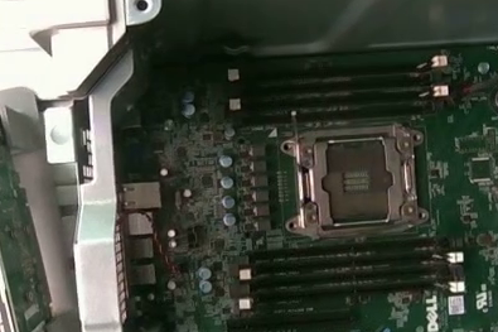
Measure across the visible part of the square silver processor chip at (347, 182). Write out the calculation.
True span ≈ 8.4 cm
Endpoints: (297, 186), (414, 177)
Span in pixels = √((414 - 297)² + (186 - 177)²) = 117 px
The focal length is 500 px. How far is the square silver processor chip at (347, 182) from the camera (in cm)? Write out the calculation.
Depth = focal length × true span / span in pixels = 500 × 8.4 / 117 = 35.9 cm
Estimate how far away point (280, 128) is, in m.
0.354
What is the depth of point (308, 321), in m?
0.354
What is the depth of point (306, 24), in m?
0.302
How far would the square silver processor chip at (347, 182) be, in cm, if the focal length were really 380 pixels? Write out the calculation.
Depth = focal length × true span / span in pixels = 380 × 8.4 / 117 = 27.3 cm
